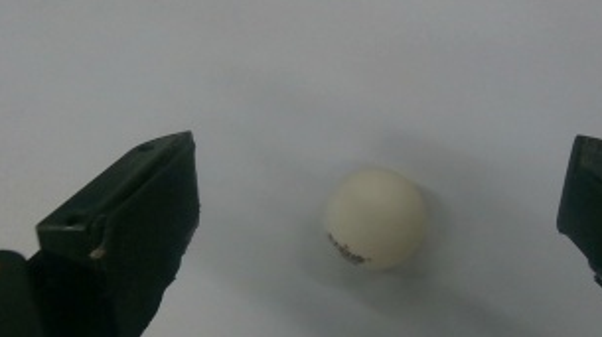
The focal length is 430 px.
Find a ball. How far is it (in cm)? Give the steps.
Position in the image: (374, 221)
Edges: (326, 219), (425, 219)
Size in the image = 425 - 326 = 99 px
Real size ≈ 3.7 cm
Depth = focal length × real size / size in the image = 430 × 3.7 / 99 = 16.1 cm
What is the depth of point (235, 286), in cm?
17.9
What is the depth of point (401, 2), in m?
0.255
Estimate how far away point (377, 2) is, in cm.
25.6
